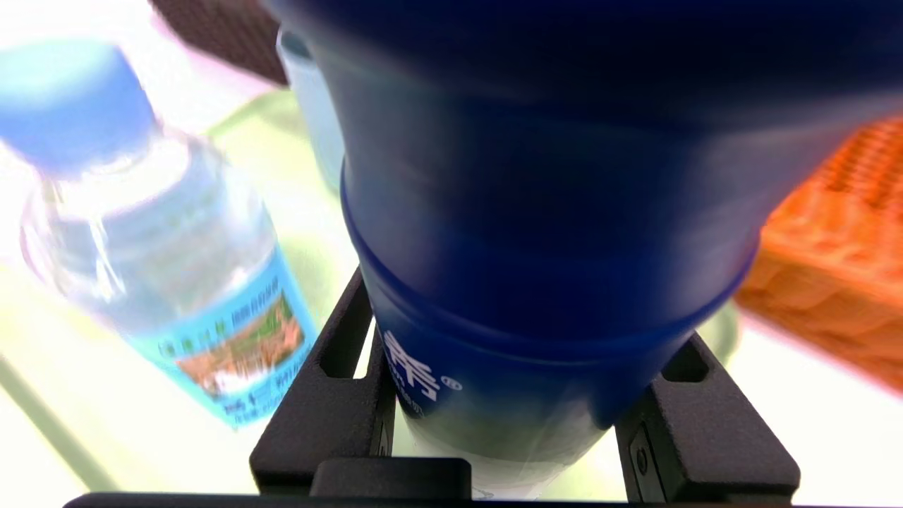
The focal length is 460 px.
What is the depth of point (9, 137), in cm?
9.8
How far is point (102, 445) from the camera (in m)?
0.216
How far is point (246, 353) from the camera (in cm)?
16.1
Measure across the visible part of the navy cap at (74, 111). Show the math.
Physical size ~ 3.2 cm
Edges: (62, 39), (84, 169)
Apparent size = sqrt((84 - 62)**2 + (169 - 39)**2) = 132 px
